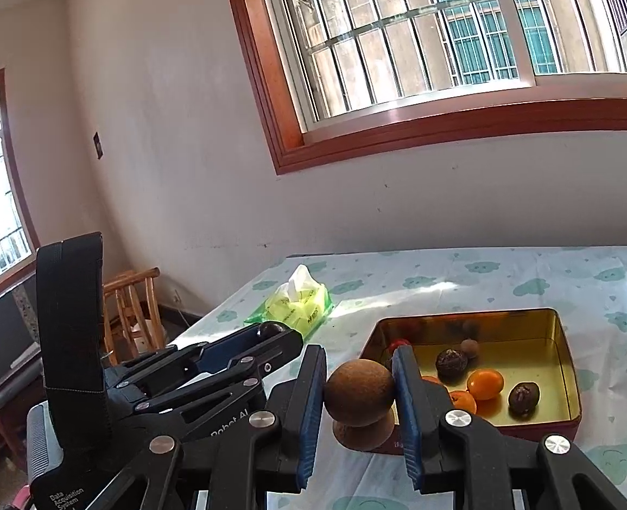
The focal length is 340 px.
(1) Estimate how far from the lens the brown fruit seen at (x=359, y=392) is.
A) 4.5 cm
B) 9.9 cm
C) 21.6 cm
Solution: B
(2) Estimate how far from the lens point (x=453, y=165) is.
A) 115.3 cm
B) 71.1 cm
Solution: B
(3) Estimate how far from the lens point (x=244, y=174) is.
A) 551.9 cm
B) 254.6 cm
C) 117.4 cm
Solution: C
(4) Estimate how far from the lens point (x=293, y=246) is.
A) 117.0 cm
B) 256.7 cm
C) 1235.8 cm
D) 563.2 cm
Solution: A
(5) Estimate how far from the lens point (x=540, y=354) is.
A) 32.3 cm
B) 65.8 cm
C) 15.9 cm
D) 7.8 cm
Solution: A
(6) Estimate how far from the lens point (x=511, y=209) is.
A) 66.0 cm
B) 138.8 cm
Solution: A
